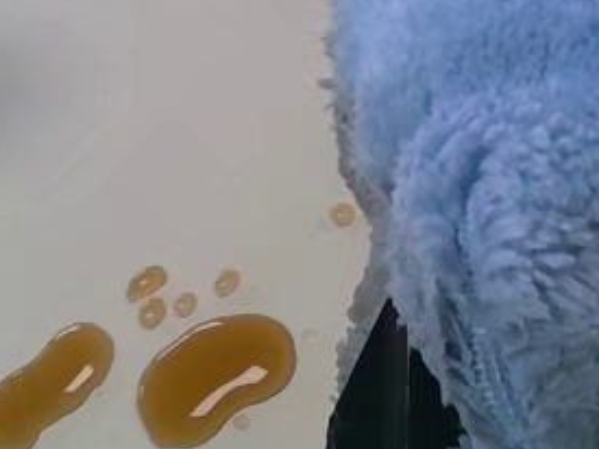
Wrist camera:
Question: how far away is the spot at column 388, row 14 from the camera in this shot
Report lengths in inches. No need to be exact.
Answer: around 3 in

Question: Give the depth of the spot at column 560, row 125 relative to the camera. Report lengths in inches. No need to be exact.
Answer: around 3 in

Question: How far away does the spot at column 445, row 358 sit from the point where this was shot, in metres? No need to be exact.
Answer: around 0.08 m

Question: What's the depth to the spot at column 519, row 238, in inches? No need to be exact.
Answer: around 3 in

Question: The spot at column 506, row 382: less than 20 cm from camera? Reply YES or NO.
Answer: YES

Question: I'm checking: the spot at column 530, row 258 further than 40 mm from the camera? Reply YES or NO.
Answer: YES

